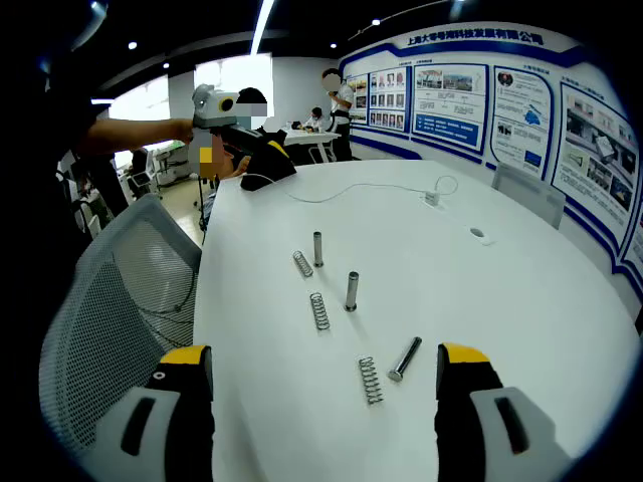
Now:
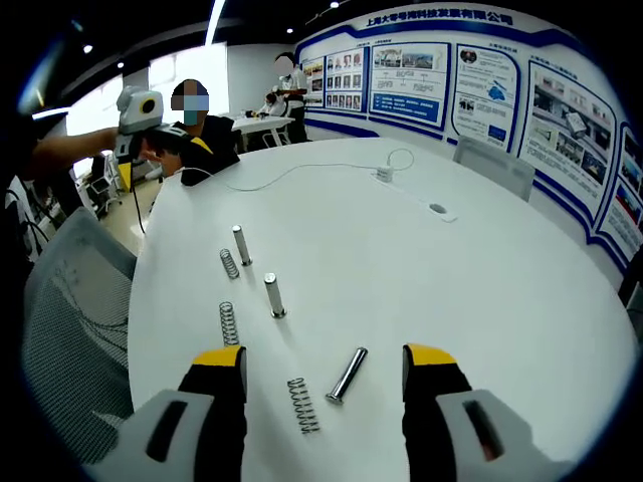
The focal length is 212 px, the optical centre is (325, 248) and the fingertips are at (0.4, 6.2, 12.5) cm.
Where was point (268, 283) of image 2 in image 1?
[351, 279]
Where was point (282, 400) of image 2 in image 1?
[353, 375]
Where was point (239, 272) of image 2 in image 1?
[313, 272]
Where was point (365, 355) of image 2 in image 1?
[419, 344]
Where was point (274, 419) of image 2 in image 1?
[345, 391]
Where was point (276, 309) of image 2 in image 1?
[349, 304]
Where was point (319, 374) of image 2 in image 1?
[384, 355]
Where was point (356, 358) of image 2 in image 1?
[412, 345]
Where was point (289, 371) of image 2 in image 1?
[360, 352]
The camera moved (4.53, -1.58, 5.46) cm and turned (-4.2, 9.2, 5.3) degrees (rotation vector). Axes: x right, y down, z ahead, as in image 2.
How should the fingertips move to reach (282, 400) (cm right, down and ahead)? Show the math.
Match in image 1: (353, 375)
Lens distortion: too large to triangulate
Estimated depth ≈ 14.8 cm
Right of the camera ≈ -3.7 cm
Down from the camera ≈ 13.2 cm
From the fingertips = (right, down, depth) − fingertips = (-3.7, 13.2, 14.8) − (0.4, 6.2, 12.5) = (-4.1, 7.0, 2.3) cm
Would the fingertips close on that exact spot? no
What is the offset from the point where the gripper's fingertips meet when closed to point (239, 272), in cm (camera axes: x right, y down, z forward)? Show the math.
Match in image 1: (313, 272)
Lens distortion: too large to triangulate
Estimated depth ≈ 26.7 cm
Right of the camera ≈ -11.5 cm
Down from the camera ≈ 3.2 cm
From the fingertips = (right, down, depth) − fingertips = (-11.5, 3.2, 26.7) − (0.4, 6.2, 12.5) = (-11.9, -3.0, 14.2) cm
Would the fingertips close on that exact spot? no
